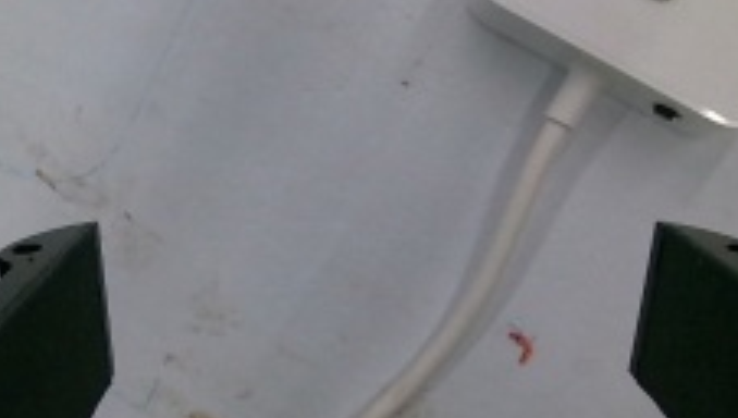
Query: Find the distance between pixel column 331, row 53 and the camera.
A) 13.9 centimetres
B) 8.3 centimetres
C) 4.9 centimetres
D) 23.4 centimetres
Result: D
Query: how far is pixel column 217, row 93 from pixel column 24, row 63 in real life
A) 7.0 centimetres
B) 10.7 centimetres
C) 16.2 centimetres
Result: A
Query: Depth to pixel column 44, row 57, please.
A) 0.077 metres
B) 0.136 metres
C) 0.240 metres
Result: C
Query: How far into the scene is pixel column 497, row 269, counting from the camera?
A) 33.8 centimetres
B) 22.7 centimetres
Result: B
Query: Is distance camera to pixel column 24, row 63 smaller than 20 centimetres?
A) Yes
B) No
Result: B
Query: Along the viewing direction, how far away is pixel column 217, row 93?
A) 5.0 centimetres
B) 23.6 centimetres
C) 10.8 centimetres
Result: B
